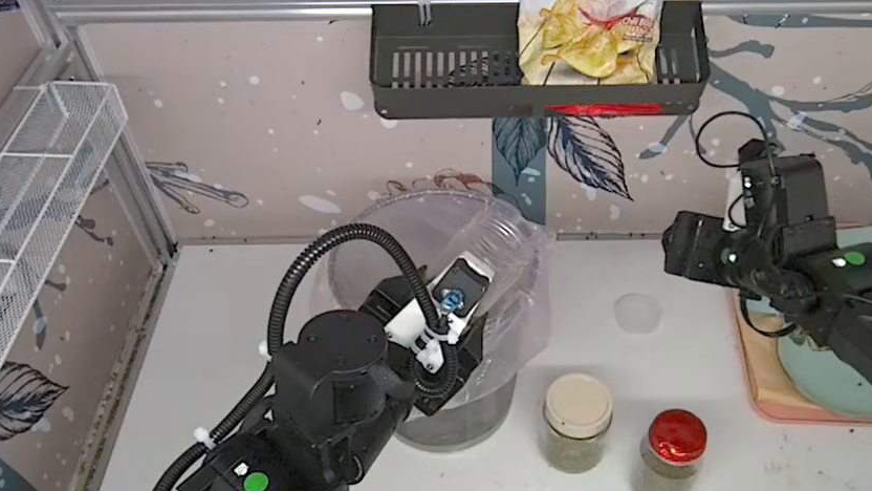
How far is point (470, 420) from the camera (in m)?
0.949
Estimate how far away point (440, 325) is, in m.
0.534
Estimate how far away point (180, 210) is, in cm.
124.2
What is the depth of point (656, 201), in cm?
124.1
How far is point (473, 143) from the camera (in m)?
1.161
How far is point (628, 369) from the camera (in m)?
1.094
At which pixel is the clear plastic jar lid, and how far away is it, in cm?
(635, 313), 115.4 cm
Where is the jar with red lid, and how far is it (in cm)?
(674, 435), 86.3 cm
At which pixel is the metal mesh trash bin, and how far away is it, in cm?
(479, 422), 96.6 cm
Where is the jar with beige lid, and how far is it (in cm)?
(576, 405), 91.0 cm
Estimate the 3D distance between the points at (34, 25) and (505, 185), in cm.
67.1
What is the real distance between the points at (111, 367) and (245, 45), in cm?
51.8
